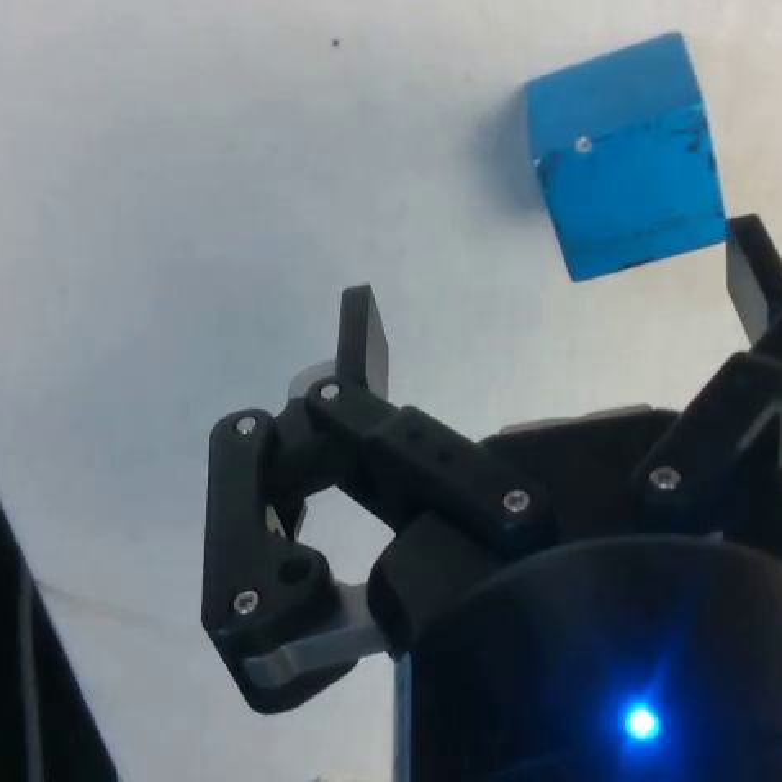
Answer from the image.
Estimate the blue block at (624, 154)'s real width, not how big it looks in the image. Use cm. 4.9 cm
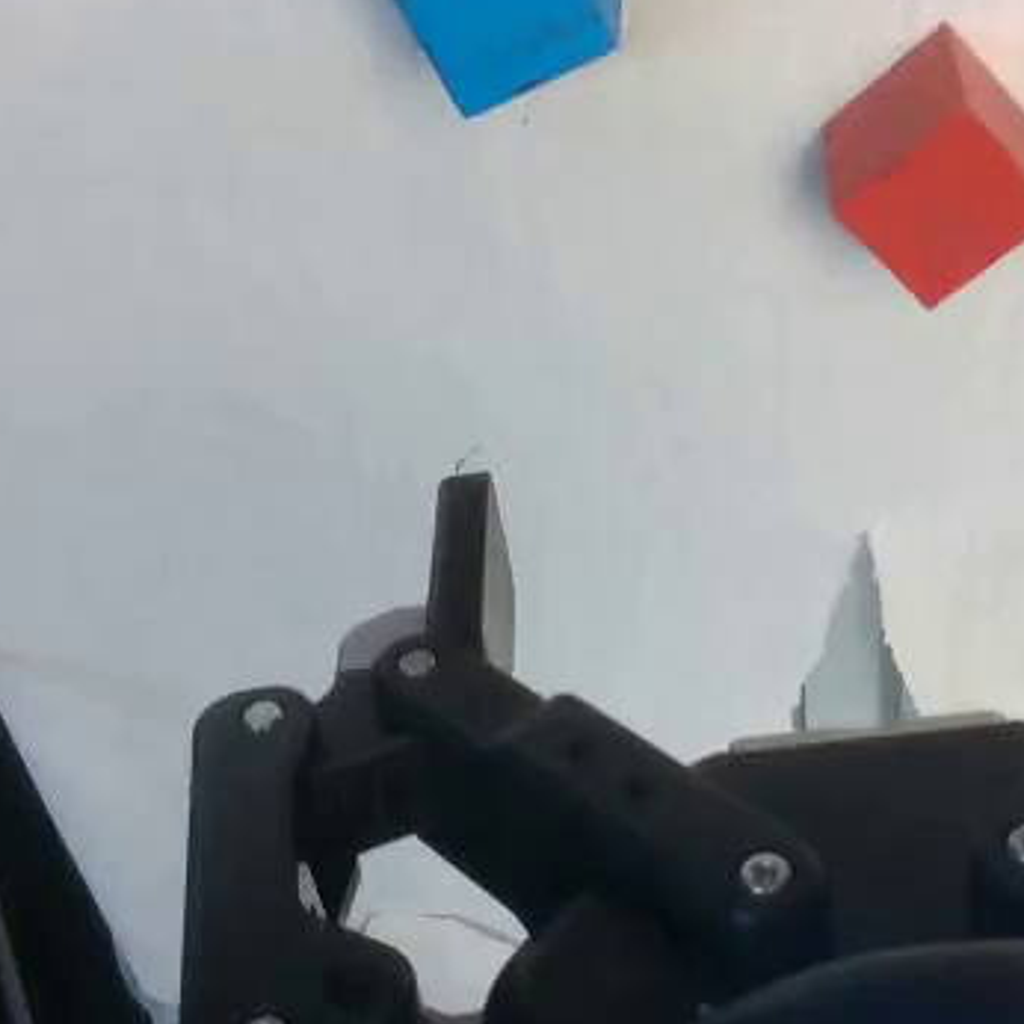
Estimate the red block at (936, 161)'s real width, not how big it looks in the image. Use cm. 6.3 cm
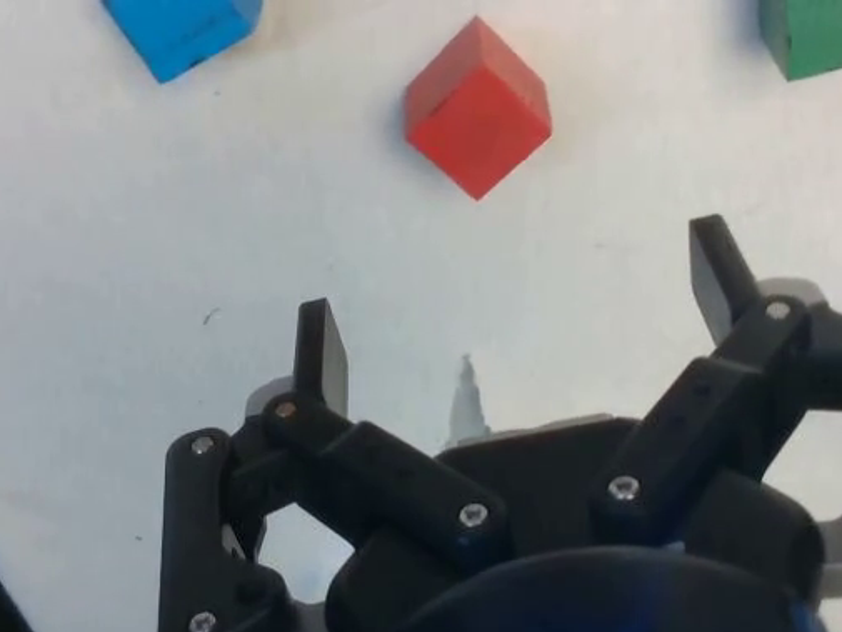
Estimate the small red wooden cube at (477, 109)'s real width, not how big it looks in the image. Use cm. 6.4 cm
